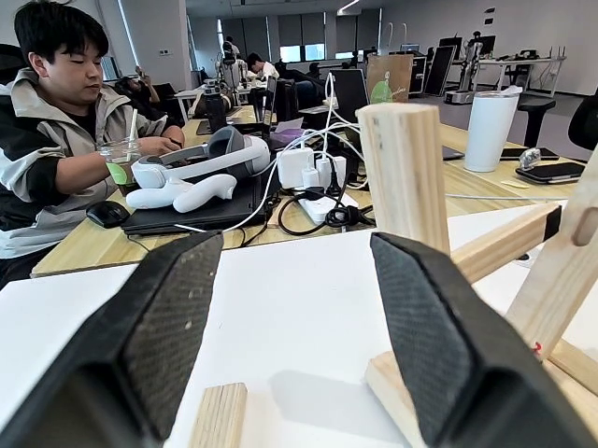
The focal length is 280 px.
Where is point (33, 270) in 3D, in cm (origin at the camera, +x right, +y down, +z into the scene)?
(-44.1, 6.7, 47.4)

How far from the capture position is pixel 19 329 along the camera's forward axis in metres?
0.349

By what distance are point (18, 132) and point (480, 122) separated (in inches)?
45.89

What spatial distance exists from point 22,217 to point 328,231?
849 millimetres

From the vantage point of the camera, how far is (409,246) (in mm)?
77

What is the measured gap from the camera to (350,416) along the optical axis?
22.6 centimetres

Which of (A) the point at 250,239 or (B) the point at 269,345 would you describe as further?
(A) the point at 250,239

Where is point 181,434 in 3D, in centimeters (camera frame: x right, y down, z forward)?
(-9.5, 16.8, 23.4)

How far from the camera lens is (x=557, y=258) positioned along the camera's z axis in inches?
7.79

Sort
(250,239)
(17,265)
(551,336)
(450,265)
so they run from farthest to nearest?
1. (17,265)
2. (250,239)
3. (551,336)
4. (450,265)

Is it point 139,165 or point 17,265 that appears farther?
point 17,265

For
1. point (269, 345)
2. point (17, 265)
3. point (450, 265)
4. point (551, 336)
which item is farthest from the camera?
point (17, 265)

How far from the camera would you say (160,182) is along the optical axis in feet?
1.836

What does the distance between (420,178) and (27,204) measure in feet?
3.329

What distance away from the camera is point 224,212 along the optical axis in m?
0.544

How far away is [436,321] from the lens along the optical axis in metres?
0.059

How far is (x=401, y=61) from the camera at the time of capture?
1.122 meters

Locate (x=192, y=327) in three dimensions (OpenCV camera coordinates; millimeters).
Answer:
(-28, 26, 77)

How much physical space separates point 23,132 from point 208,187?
2.023 ft

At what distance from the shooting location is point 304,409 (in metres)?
0.238

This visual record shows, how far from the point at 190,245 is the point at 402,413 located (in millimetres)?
206

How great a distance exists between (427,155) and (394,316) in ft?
0.264

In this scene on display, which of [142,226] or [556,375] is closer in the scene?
[556,375]
